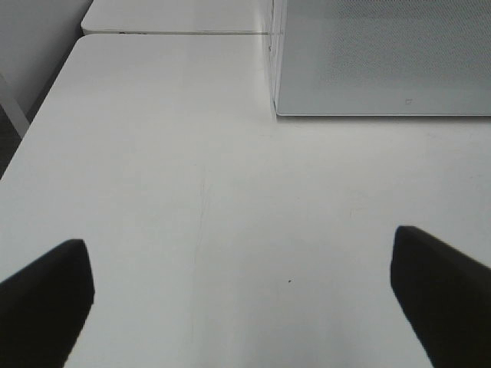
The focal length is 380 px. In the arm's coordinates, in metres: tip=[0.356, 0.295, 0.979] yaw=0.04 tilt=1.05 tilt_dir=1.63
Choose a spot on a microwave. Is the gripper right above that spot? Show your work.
Microwave: pixel (347, 57)
Where the gripper would land: below the image
Offset right in the image ≈ 0.120 m
Offset up in the image ≈ 0.327 m
Image right, in the arm's axes = (cos(yaw), sin(yaw)) = (cos(0.04), sin(0.04)) = (0.999, 0.040)
Image up, in the arm's axes = (-sin(yaw), cos(yaw)) = (-0.040, 0.999)
Move = offset right * image right + offset up * image up = 0.120 * (0.999, 0.040) + 0.327 * (-0.040, 0.999) = (0.107, 0.331) m
New position = tip + move = (0.356, 0.295) + (0.107, 0.331) = (0.463, 0.626) m
Length of the move = sqrt(0.107^2 + 0.331^2) = 0.348 m
Lined up (within 0.02 m)? 0.348 >= 0.02, so no
